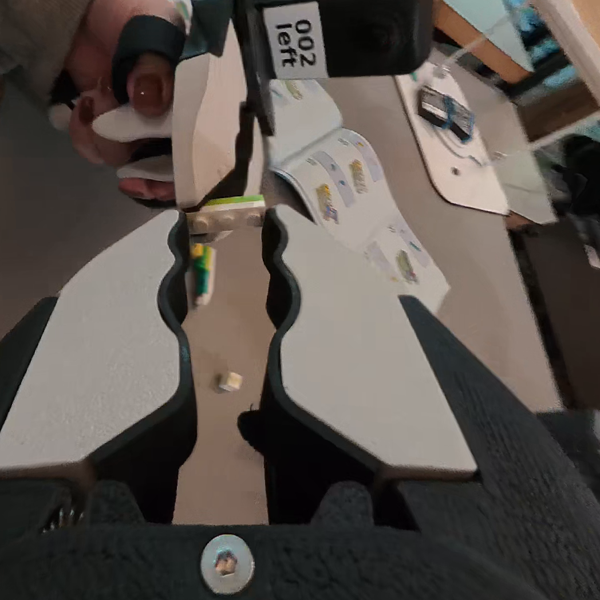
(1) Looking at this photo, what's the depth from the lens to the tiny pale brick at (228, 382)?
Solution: About 27.1 cm
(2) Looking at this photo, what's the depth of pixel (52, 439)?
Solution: About 6.5 cm
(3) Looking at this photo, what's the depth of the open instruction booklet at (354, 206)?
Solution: About 41.0 cm
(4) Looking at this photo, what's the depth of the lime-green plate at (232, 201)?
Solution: About 13.6 cm
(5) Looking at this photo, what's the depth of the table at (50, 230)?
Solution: About 22.9 cm
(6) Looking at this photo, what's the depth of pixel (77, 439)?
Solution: About 6.5 cm
